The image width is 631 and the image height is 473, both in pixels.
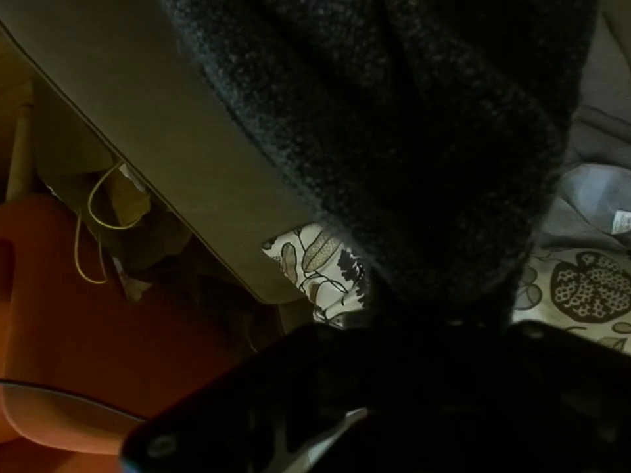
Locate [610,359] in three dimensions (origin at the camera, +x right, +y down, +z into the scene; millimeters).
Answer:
(66, 28, 109)

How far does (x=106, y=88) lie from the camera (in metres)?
0.546

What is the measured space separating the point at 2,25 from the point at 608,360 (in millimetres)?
588

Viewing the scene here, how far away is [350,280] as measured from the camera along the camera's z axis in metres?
0.760

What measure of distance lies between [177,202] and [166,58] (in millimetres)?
243

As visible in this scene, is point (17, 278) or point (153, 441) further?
point (17, 278)

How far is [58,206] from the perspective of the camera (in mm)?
849

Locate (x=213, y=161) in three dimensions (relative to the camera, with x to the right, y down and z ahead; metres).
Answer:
(-0.140, -0.102, 0.660)

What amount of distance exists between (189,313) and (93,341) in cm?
29.6

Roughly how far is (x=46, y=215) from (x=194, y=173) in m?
0.347

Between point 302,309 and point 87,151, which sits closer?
point 87,151

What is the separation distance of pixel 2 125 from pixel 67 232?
389 mm

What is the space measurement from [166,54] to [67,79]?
0.115 meters

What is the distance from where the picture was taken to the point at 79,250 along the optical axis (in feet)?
2.666

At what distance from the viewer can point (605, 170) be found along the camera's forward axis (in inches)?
23.45

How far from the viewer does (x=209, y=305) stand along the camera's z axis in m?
1.102

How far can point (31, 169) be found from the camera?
3.037 feet

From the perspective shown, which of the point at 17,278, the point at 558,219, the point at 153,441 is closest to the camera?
the point at 153,441

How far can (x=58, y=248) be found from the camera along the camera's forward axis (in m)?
0.819

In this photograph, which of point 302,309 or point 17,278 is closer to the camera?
point 17,278

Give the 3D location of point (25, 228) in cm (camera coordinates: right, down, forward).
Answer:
(-50.3, -1.4, 83.2)

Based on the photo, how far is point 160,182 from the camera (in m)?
0.680

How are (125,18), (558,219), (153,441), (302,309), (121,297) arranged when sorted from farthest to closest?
(302,309) → (121,297) → (558,219) → (125,18) → (153,441)
